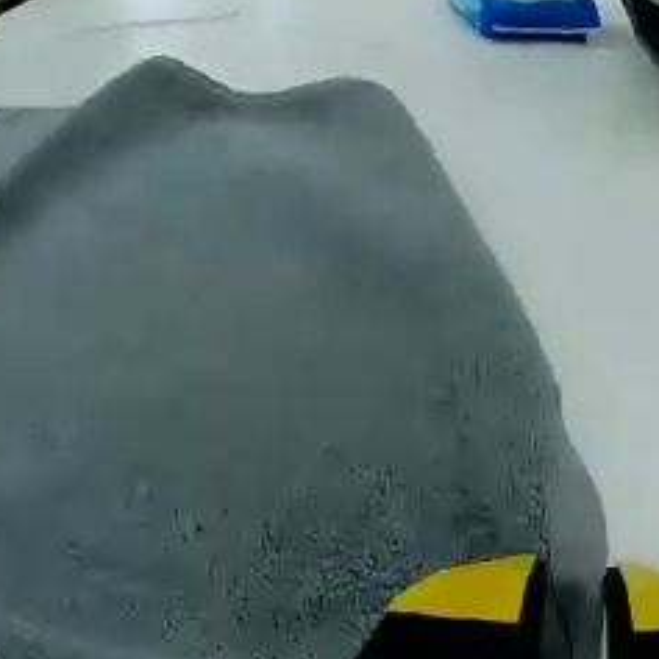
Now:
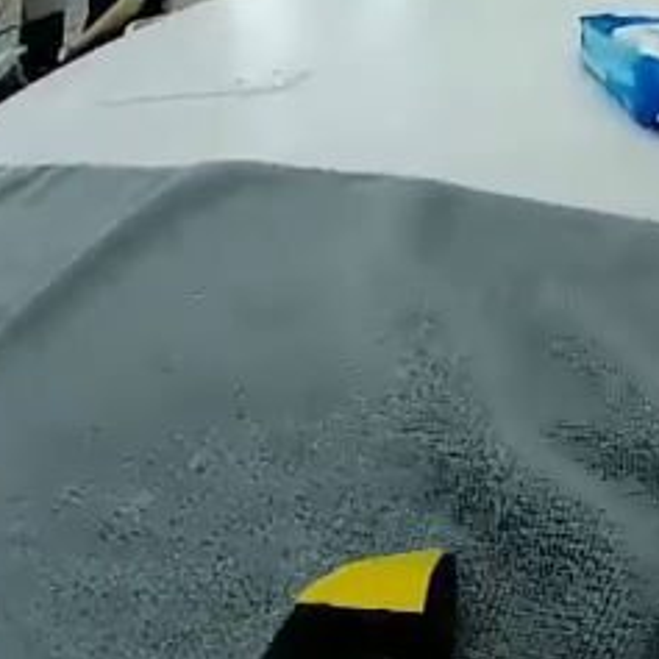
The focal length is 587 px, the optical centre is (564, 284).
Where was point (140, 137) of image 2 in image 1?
[120, 50]
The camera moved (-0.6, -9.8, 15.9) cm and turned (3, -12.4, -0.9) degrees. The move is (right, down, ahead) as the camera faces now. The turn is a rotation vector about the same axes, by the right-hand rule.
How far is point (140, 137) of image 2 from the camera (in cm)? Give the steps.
In image 1: (120, 50)
Lens distortion: too large to triangulate
Estimated depth ≈ 34.6 cm
